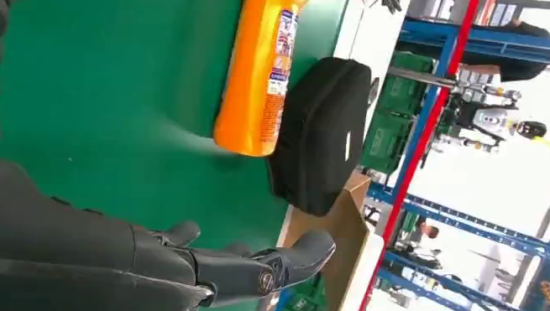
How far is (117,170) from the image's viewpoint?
347 mm

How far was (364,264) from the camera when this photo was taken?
640mm

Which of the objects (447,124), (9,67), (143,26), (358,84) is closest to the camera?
(9,67)

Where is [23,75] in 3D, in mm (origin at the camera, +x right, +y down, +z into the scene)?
(-177, -56, 241)

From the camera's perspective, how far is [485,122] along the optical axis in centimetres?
396.1

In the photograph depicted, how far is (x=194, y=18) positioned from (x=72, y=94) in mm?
153

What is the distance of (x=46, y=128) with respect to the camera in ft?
0.878

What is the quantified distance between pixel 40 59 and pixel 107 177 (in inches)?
5.00

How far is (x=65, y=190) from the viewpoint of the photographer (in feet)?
0.986

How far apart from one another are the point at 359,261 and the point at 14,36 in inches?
22.87

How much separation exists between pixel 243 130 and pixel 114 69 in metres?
0.170

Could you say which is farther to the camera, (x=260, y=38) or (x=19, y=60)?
(x=260, y=38)

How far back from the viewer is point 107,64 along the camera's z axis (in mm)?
298

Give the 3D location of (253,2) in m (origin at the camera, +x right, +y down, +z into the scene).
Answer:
(-0.025, -0.173, 0.410)

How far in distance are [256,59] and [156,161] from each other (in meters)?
0.160

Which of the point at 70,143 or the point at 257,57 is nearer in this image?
the point at 70,143

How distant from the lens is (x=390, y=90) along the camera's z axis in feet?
8.187

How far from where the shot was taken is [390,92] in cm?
250.1

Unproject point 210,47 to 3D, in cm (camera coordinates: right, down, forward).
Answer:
(-7.4, -12.3, 40.9)

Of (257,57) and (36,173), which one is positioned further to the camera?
(257,57)

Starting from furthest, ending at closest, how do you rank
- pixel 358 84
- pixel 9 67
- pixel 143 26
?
pixel 358 84 → pixel 143 26 → pixel 9 67

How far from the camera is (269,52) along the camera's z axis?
1.358 feet

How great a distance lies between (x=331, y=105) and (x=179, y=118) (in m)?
0.275
